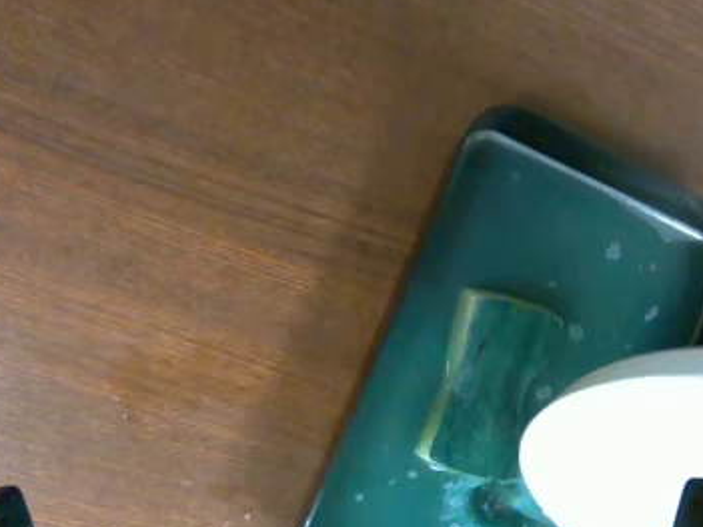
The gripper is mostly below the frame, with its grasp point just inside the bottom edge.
How far do I need to slide sideways to line up with the dark tray at (x=519, y=289)?
A) right: 88 millimetres
B) left: 88 millimetres
Answer: A) right: 88 millimetres
Straight-line distance, gripper fingertips to the green sponge at (x=487, y=379)?
A) 262 millimetres
B) 399 millimetres
Answer: A) 262 millimetres
Does the TCP fall short of the dark tray at (x=519, y=289) after 100 millimetres along its heading?
A) Yes
B) No
Answer: A) Yes
